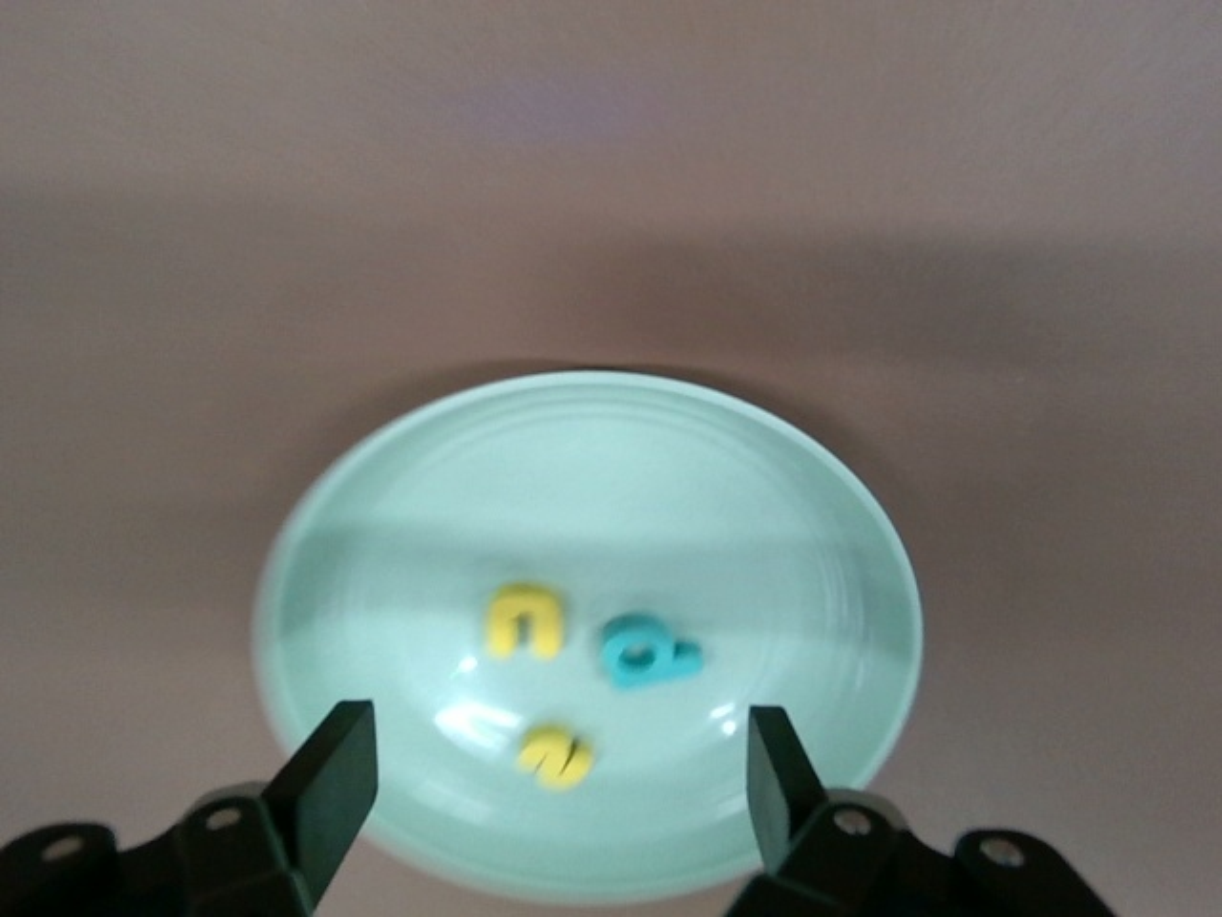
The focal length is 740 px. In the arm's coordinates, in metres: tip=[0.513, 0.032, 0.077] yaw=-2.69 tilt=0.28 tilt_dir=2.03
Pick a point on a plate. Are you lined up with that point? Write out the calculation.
Plate: at (562, 572)
Spot straight below the gripper: (578, 559)
Gap right in the picture ≈ -0.006 m
Gap up in the picture ≈ -0.005 m
Picture right, in the arm's axes = (cos(yaw), sin(yaw)) = (cos(-2.69), sin(-2.69)) = (-0.900, -0.436)
Picture up, in the arm's axes = (-sin(yaw), cos(yaw)) = (0.436, -0.900)
Move = gap right · picture right + gap up · picture up = -0.006 · (-0.900, -0.436) + (-0.005) · (0.436, -0.900) = (0.003, 0.007) m
New position = tip + move = (0.513, 0.032) + (0.003, 0.007) = (0.516, 0.039) m
Length of the move = √(0.003² + 0.007²) = 0.008 m
Lined up (within 0.02 m)? 0.008 < 0.02, so yes
